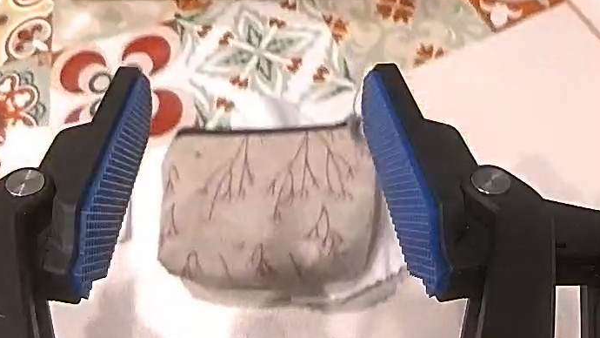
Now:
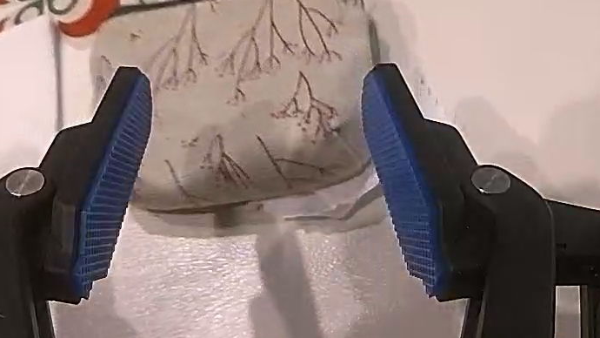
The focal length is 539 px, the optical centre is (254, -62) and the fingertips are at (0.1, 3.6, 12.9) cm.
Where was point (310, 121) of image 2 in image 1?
[325, 245]
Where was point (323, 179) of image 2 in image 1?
[331, 283]
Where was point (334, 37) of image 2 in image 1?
[350, 180]
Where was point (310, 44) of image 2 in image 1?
[332, 183]
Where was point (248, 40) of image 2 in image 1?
[286, 172]
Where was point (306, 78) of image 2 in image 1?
[326, 211]
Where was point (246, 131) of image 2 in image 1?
[281, 246]
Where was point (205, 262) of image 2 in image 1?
[240, 333]
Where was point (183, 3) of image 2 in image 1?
[239, 133]
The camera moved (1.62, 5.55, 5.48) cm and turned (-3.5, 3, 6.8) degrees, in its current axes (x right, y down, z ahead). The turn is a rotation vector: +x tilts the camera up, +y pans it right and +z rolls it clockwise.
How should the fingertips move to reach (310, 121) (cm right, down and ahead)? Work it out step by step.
In image 1: (325, 245)
Lens distortion: too large to triangulate
Estimated depth ≈ 14.1 cm
Right of the camera ≈ 1.5 cm
Down from the camera ≈ 5.0 cm
From the fingertips = (right, down, depth) − fingertips = (1.5, 5.0, 14.1) − (0.1, 3.6, 12.9) = (1.4, 1.4, 1.2) cm
Is that point where the fingertips would close? maybe
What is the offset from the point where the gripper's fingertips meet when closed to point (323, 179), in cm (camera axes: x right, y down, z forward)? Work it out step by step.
In image 1: (331, 283)
Lens distortion: too large to triangulate
Estimated depth ≈ 14.3 cm
Right of the camera ≈ 2.0 cm
Down from the camera ≈ 6.9 cm
From the fingertips = (right, down, depth) − fingertips = (2.0, 6.9, 14.3) − (0.1, 3.6, 12.9) = (1.9, 3.3, 1.4) cm
Is that point where the fingertips would close? no
